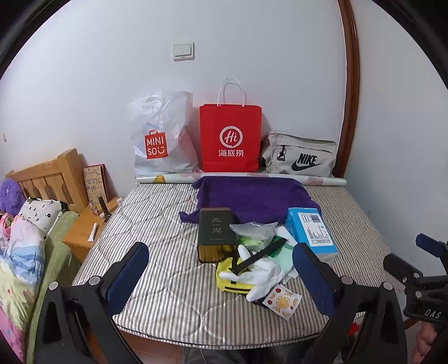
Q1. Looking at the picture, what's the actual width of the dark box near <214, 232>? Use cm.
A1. Roughly 7.8 cm.

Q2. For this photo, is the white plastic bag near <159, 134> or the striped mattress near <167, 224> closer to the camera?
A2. The striped mattress, by the look of it.

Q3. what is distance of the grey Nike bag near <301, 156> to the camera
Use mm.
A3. The depth is 623 mm.

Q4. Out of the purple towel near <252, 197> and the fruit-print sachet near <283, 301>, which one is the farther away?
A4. The purple towel, it's more distant.

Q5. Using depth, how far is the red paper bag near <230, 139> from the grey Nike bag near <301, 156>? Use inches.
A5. It comes to 11.5 in.

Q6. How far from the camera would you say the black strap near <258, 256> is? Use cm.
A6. The black strap near <258, 256> sits about 30.9 cm away.

